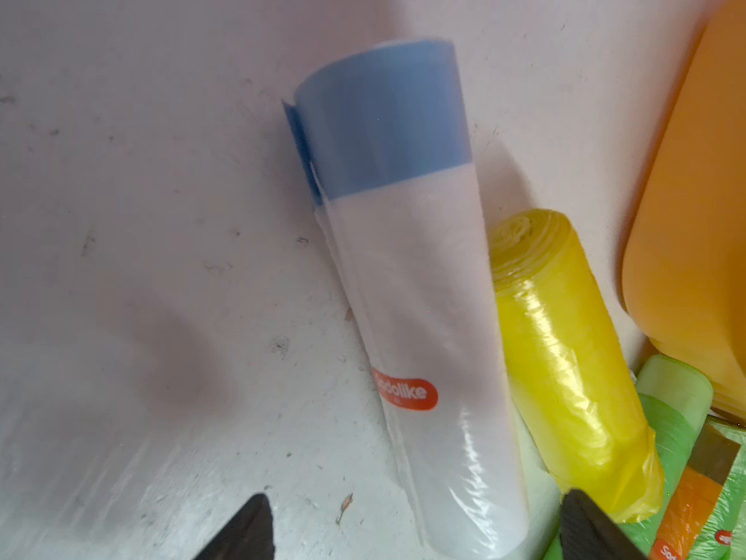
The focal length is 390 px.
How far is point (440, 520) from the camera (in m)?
0.126
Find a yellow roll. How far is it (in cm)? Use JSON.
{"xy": [566, 351], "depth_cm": 13.7}
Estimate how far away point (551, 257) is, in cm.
13.0
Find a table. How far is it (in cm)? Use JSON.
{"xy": [36, 195], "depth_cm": 8.7}
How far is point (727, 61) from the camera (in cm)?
20.3
